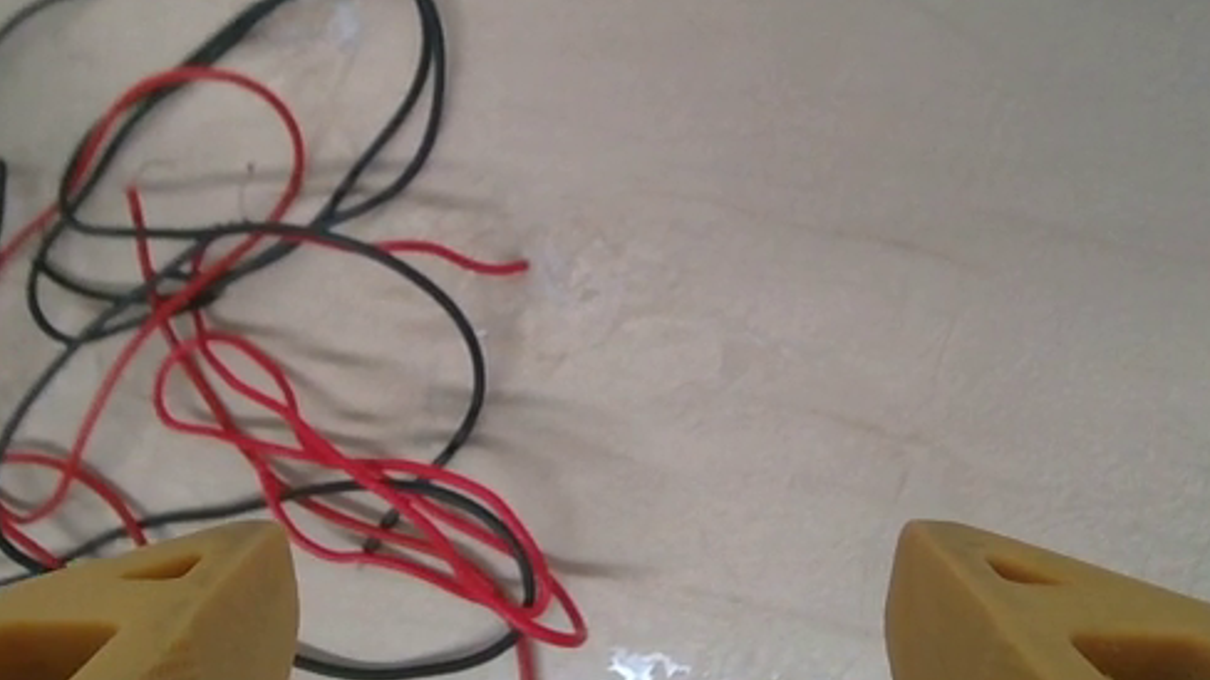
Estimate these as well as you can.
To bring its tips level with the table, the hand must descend 15cm.
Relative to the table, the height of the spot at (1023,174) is 0cm.
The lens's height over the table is 25cm.
